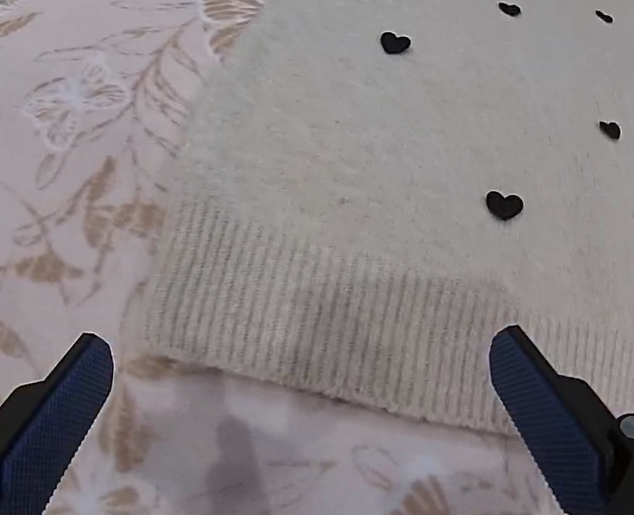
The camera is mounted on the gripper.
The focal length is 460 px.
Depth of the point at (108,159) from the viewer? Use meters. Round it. 0.21 m
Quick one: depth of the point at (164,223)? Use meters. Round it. 0.19 m
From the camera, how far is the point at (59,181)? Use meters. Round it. 0.20 m
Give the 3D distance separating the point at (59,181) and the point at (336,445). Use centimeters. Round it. 17 cm
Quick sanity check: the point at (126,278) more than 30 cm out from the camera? no
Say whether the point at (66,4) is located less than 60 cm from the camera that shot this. yes
